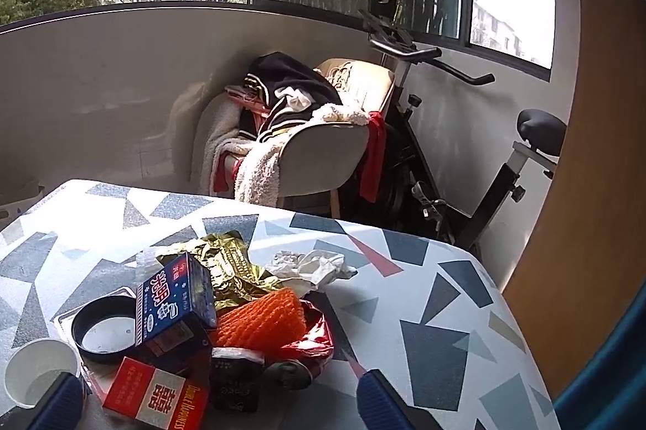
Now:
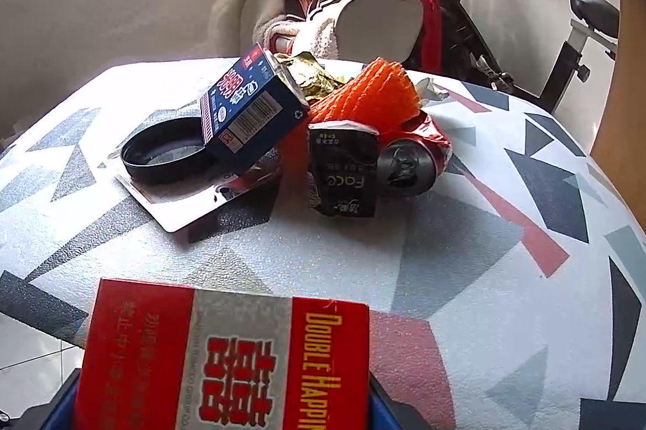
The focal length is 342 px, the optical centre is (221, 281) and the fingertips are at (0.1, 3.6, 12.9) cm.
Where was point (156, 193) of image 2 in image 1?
[98, 371]
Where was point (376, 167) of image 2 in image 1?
[260, 379]
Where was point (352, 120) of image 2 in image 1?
[246, 348]
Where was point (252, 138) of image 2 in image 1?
[170, 350]
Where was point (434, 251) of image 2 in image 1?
out of view
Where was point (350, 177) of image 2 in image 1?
[239, 389]
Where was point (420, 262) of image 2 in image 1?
out of view
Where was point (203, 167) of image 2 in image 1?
[134, 356]
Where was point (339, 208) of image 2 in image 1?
[228, 407]
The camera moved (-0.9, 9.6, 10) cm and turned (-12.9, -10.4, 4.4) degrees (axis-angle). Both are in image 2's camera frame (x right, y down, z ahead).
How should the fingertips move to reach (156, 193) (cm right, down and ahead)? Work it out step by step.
Same point in image 1: (98, 371)
Lens distortion: too large to triangulate
Estimated depth ≈ 26.8 cm
Right of the camera ≈ -5.3 cm
Down from the camera ≈ -7.2 cm
Offset = (right, down, depth) - fingertips = (-5.3, -7.2, 26.8) - (0.1, 3.6, 12.9) = (-5.4, -10.8, 13.9) cm
Between the fingers? no
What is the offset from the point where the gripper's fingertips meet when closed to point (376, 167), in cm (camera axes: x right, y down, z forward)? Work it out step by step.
Same point in image 1: (260, 379)
Lens distortion: too large to triangulate
Estimated depth ≈ 20.3 cm
Right of the camera ≈ 10.4 cm
Down from the camera ≈ -7.6 cm
Offset = (right, down, depth) - fingertips = (10.4, -7.6, 20.3) - (0.1, 3.6, 12.9) = (10.3, -11.2, 7.4) cm
Between the fingers? no
